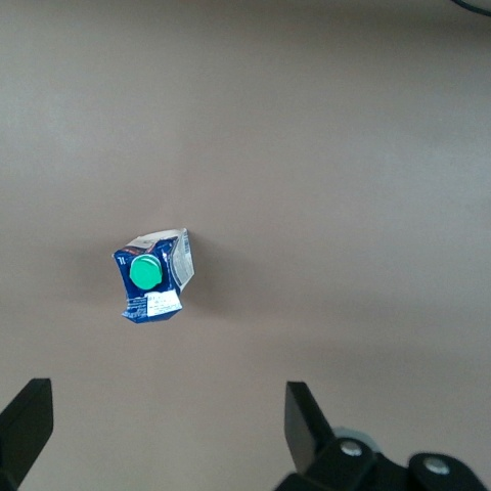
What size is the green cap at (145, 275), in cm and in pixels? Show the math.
Actual size ≈ 3.6 cm
Edges: (145, 254), (145, 288)
Size in the image = 288 - 254 = 34 px
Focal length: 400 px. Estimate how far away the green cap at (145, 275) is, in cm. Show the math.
Distance = focal length · actual size / size in the image = 400 · 3.6 / 34 = 42.4 cm
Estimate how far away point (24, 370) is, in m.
0.621
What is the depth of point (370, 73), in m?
0.541
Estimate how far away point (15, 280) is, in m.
0.602
